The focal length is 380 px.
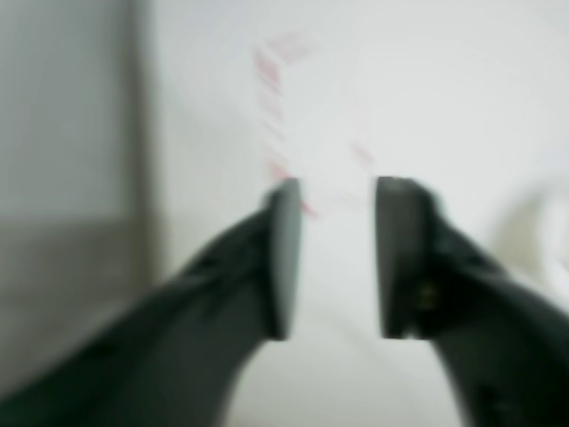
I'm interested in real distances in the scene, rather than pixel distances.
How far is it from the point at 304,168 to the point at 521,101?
169 mm

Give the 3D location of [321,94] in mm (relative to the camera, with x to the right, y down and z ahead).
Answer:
(32, -98, 315)

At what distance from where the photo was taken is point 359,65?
0.296 m

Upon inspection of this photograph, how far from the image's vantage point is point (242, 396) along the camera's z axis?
0.330 meters

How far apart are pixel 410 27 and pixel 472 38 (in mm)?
49

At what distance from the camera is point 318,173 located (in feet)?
1.027

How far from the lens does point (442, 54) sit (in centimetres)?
25.7

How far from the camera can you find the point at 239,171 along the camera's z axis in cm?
36.1

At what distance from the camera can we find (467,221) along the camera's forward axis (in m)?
0.240

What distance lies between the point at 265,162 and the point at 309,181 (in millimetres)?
49

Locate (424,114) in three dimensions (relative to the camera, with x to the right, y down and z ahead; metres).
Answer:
(0.101, -0.072, 0.263)

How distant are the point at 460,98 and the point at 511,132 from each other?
0.043 meters

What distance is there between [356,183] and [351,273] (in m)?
0.071

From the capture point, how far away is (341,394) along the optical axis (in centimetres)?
28.2

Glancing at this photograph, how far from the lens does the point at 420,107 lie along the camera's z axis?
26.5 cm

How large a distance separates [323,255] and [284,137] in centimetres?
10.9

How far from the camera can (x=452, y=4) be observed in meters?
0.254

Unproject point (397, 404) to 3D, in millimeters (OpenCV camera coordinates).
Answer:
(81, 138, 259)

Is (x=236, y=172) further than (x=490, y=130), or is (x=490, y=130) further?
(x=236, y=172)

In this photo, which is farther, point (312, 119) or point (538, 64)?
point (312, 119)

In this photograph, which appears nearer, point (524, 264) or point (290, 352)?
point (524, 264)
